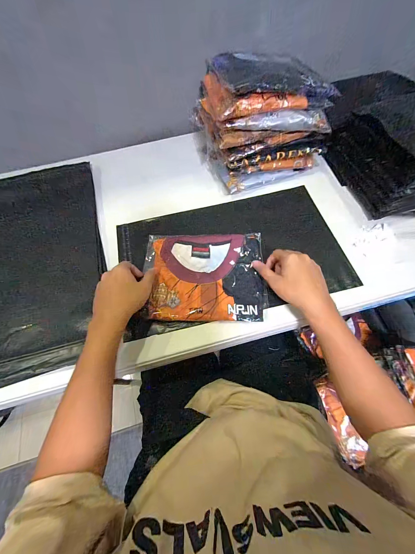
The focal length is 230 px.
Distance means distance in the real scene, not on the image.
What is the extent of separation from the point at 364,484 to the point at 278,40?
85.6cm

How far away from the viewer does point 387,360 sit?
2.390 ft

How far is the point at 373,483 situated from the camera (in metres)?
0.298

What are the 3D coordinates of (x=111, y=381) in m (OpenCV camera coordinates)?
(-0.151, 0.164, 0.363)

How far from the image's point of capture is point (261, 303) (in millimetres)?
437

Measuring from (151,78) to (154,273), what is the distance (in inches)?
19.02

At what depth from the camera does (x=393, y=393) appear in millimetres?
343

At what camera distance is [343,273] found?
455mm

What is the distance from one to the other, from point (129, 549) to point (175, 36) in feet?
2.776

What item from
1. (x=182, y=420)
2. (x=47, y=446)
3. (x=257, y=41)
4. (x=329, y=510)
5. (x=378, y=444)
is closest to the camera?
(x=329, y=510)

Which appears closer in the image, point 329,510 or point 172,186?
point 329,510

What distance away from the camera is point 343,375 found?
36.6 centimetres

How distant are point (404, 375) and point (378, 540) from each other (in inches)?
24.99

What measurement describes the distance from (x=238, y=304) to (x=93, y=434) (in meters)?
0.297

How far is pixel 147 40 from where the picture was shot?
0.516m

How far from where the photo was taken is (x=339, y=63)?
1.877 ft

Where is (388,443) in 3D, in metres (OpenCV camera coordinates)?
(0.263, 0.240, 0.335)

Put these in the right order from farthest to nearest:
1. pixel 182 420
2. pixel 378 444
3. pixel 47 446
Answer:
pixel 182 420
pixel 378 444
pixel 47 446

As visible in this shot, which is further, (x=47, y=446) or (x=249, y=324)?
(x=249, y=324)

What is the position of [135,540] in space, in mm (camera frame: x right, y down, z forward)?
(-68, 251, 221)

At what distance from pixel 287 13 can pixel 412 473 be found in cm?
86.3

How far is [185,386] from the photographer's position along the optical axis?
0.506 m

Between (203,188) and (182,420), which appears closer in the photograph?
(182,420)
